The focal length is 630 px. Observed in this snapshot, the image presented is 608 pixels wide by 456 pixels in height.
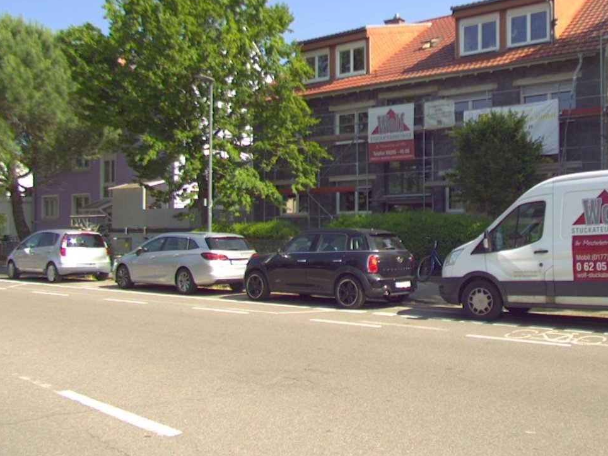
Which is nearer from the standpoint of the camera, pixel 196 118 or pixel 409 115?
pixel 196 118

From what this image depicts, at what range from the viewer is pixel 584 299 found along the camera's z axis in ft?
29.9

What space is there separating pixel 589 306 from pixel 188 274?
30.7 ft

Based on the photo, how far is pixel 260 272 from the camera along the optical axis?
13.8m

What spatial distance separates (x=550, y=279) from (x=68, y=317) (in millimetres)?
8226

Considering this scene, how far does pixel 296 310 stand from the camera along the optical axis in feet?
39.8

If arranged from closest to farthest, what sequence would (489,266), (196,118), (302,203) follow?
(489,266), (196,118), (302,203)

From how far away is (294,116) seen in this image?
24891mm

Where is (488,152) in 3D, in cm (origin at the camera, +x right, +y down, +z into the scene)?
(502, -200, 1657)

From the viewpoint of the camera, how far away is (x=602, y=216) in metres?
8.99

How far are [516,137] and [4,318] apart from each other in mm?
12693

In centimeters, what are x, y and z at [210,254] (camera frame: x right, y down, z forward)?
(-210, 59, 1499)

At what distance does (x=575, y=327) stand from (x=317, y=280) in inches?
205

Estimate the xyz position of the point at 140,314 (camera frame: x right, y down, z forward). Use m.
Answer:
(-2.92, 1.53, 12.01)

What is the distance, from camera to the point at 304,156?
23.2m

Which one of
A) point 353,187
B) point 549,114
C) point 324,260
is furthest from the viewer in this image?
point 353,187

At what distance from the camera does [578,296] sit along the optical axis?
30.3 feet

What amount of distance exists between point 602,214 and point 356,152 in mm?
16882

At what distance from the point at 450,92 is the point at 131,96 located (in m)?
11.0

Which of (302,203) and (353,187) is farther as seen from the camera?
(302,203)

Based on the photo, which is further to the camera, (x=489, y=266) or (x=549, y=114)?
(x=549, y=114)

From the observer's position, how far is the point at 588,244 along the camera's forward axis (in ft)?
29.8

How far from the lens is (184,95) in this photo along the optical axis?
2430cm
